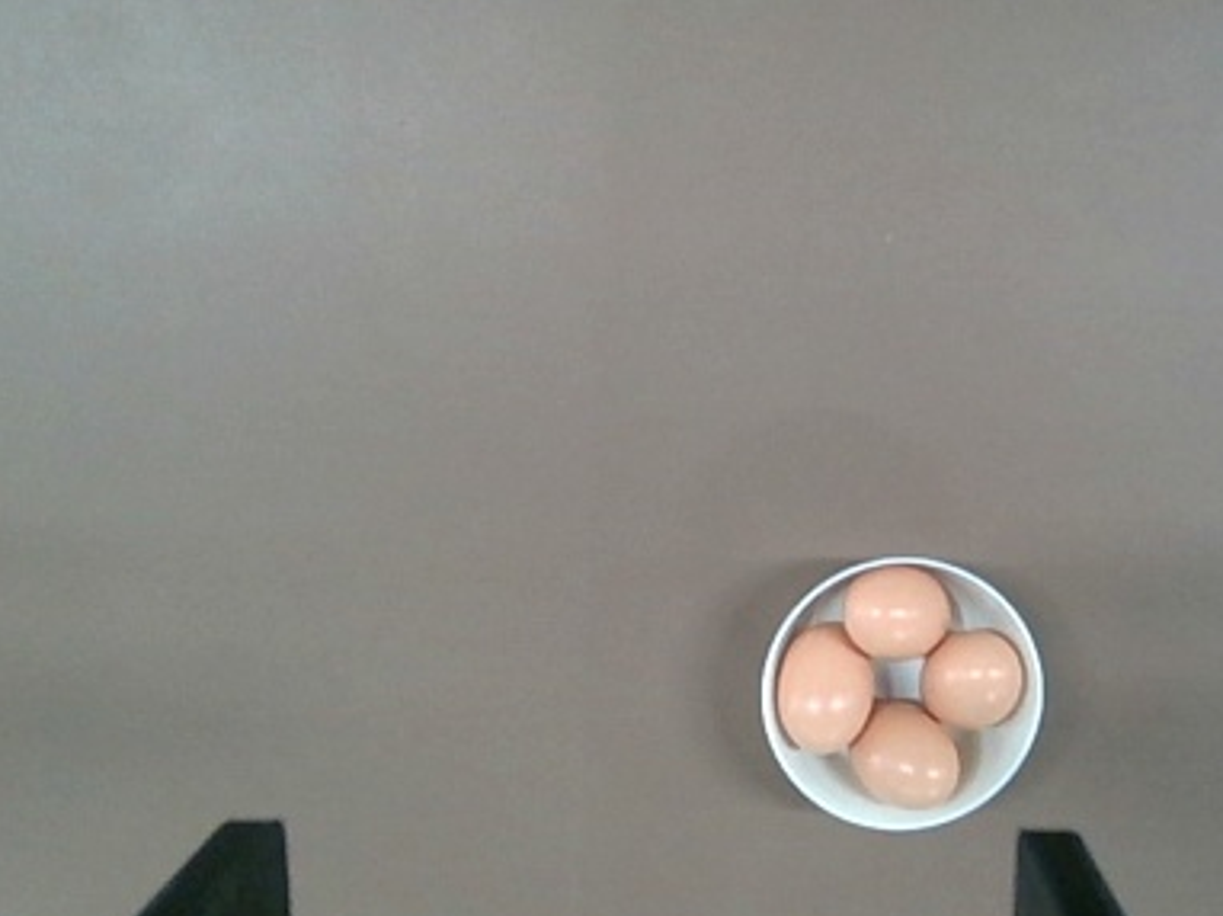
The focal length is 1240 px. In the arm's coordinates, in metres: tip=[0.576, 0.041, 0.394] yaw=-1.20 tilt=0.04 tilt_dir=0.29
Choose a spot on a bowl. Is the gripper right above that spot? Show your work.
Bowl: at (997, 751)
Spot straight below the gripper: (709, 472)
Offset right in the image ≈ 0.123 m
Offset up in the image ≈ -0.117 m
Image right, in the arm's axes = (cos(yaw), sin(yaw)) = (cos(-1.20), sin(-1.20)) = (0.362, -0.932)
Image up, in the arm's axes = (-sin(yaw), cos(yaw)) = (0.932, 0.362)
Move = offset right × image right + offset up × image up = 0.123 × (0.362, -0.932) + (-0.117) × (0.932, 0.362) = (-0.065, -0.157) m
New position = tip + move = (0.576, 0.041) + (-0.065, -0.157) = (0.511, -0.116) m
Distance to move = √((-0.065)² + (-0.157)²) = 0.170 m
Lined up (within 0.02 m)? 0.170 ≥ 0.02, so no
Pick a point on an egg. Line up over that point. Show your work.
Egg: at (904, 760)
Spot straight below the gripper: (709, 472)
Offset right in the image ≈ 0.080 m
Offset up in the image ≈ -0.113 m
Image right, in the arm's axes = (cos(yaw), sin(yaw)) = (cos(-1.20), sin(-1.20)) = (0.362, -0.932)
Image up, in the arm's axes = (-sin(yaw), cos(yaw)) = (0.932, 0.362)
Move = offset right × image right + offset up × image up = 0.080 × (0.362, -0.932) + (-0.113) × (0.932, 0.362) = (-0.076, -0.115) m
New position = tip + move = (0.576, 0.041) + (-0.076, -0.115) = (0.500, -0.074) m
Distance to move = √((-0.076)² + (-0.115)²) = 0.138 m
Already lined up (within 0.02 m)? 0.138 ≥ 0.02, so no
